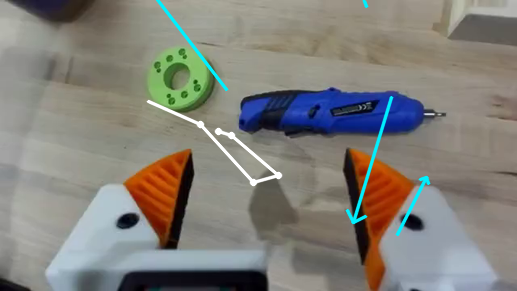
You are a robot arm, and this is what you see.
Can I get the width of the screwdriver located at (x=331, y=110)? roughly 46 mm
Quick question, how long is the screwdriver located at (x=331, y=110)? roughly 198 mm
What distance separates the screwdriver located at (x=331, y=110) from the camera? roughly 320 mm
